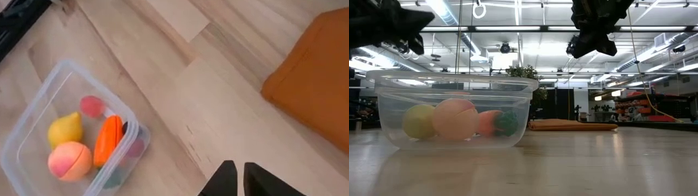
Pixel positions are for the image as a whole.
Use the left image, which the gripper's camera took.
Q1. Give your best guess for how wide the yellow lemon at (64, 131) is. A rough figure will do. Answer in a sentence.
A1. To grasp the yellow lemon at (64, 131), the gripper must open about 5 centimeters.

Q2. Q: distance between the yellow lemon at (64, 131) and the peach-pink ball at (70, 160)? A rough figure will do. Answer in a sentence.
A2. In the real scene, the yellow lemon at (64, 131) and the peach-pink ball at (70, 160) are separated by 5 centimeters, point to point.

